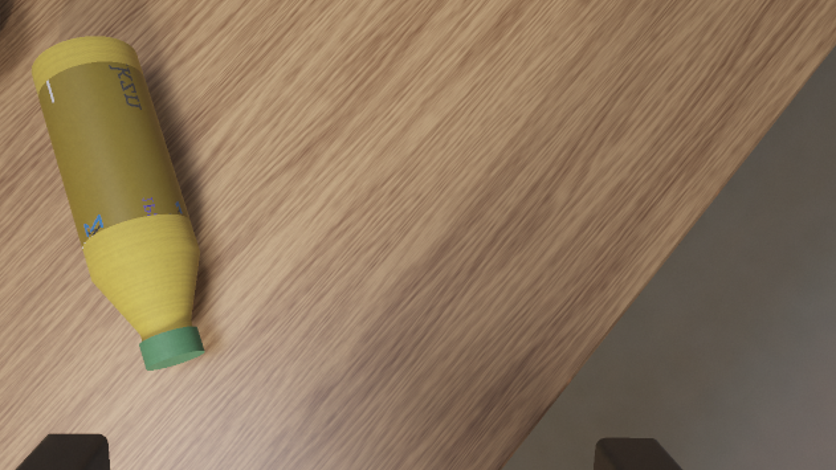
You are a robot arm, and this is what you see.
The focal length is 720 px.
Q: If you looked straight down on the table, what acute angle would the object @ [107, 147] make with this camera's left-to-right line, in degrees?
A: 70 deg.
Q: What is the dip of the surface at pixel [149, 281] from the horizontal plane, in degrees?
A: 25 deg.
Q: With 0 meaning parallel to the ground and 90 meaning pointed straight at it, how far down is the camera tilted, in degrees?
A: 75 deg.
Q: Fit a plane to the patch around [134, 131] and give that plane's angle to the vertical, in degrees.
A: 49 deg.
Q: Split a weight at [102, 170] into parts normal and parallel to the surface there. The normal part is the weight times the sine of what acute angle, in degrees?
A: 87 deg.
